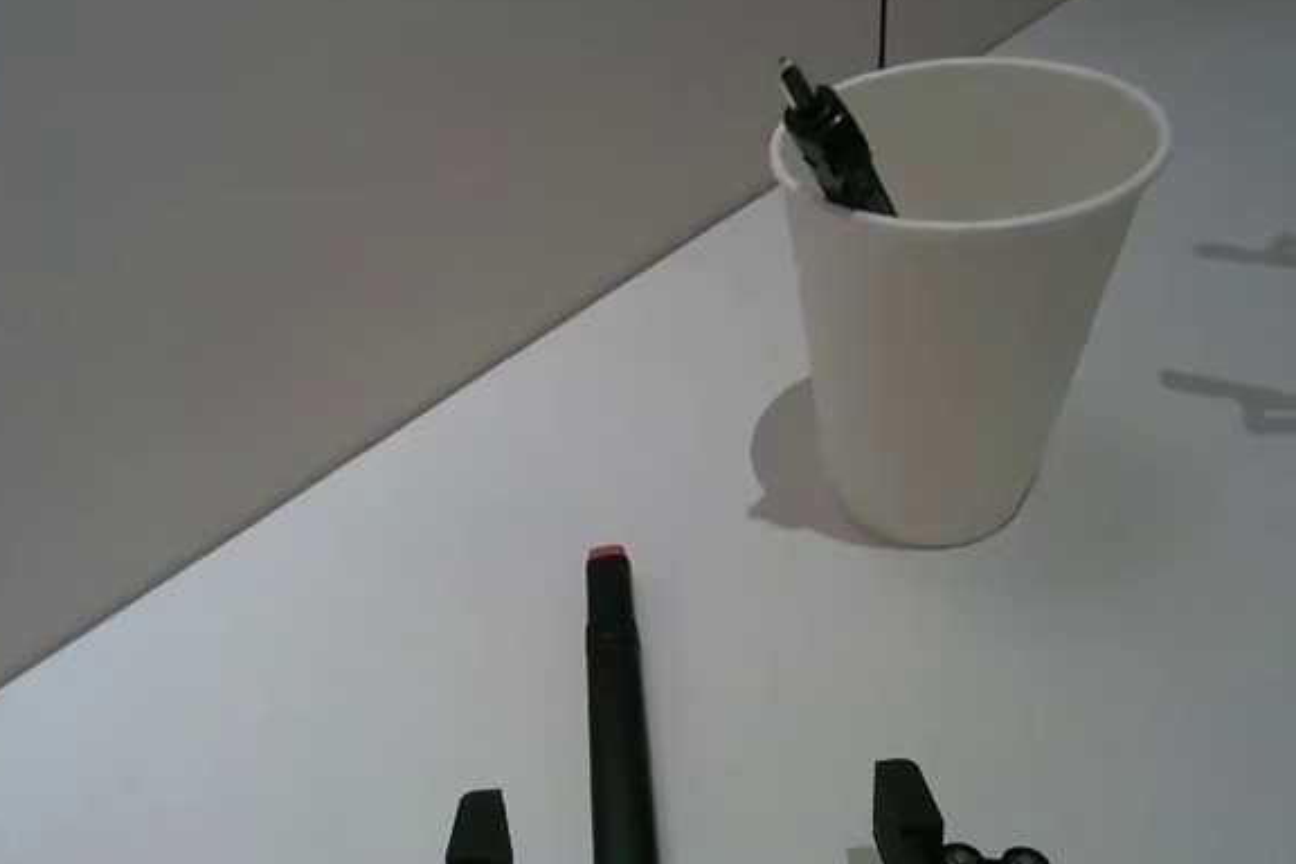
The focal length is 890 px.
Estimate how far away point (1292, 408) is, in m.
0.294
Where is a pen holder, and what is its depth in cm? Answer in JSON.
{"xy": [968, 302], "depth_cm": 19.4}
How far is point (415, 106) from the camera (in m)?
0.292
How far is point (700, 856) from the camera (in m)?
0.221
